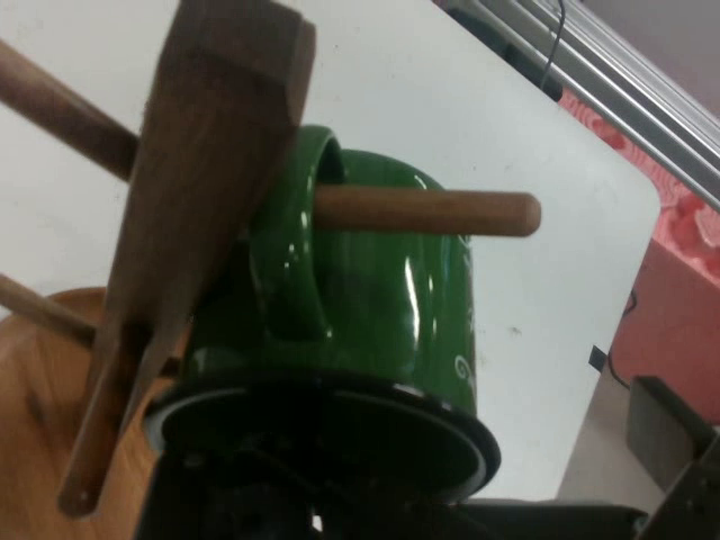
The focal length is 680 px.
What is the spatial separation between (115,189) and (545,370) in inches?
12.69

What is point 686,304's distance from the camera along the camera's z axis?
1.073m

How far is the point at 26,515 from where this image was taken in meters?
0.328

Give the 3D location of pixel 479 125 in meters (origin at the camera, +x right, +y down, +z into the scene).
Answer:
(0.100, -0.121, 0.575)

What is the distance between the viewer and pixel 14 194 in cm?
40.0

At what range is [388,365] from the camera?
151 millimetres

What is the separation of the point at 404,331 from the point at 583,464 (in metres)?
1.188

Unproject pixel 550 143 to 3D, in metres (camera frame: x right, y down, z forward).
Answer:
(0.167, -0.111, 0.601)

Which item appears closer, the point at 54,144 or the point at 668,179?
the point at 54,144

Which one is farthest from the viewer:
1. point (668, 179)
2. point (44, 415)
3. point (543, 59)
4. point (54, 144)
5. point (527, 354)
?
point (668, 179)

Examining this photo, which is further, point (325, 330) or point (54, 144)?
point (54, 144)

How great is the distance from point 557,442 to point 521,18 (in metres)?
0.509

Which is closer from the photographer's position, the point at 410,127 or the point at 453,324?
the point at 453,324

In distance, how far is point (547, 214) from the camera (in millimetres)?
566

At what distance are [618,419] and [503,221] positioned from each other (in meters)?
1.279

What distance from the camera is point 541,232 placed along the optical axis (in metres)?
0.555

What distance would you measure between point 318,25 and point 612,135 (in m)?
0.592

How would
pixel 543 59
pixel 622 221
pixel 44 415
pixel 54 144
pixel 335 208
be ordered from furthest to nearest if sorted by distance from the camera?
pixel 543 59
pixel 622 221
pixel 54 144
pixel 44 415
pixel 335 208

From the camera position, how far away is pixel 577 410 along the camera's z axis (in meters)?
0.500

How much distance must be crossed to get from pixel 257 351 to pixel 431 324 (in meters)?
0.042

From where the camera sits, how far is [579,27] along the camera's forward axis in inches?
31.00

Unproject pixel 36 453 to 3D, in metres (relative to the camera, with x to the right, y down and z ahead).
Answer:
(-0.161, 0.092, 0.341)

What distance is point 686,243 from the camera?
3.300ft
